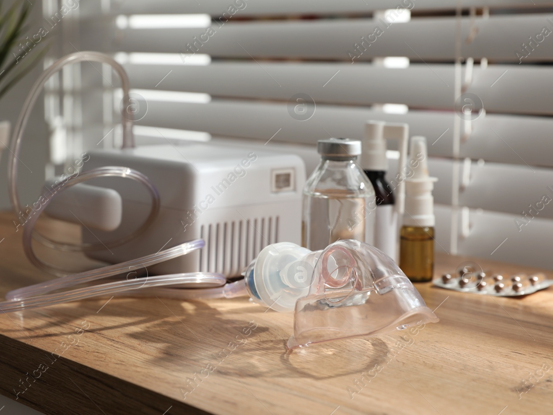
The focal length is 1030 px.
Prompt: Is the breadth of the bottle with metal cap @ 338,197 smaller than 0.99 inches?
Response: No

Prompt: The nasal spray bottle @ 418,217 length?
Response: Approximately 4.4 inches

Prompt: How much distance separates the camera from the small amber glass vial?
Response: Approximately 31.8 inches

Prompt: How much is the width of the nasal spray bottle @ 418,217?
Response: Approximately 0.9 inches

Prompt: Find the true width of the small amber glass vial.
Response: Approximately 1.1 inches

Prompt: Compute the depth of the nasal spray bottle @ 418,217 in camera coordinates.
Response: Approximately 31.4 inches

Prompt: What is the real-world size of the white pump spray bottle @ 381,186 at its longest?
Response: Approximately 4.2 inches

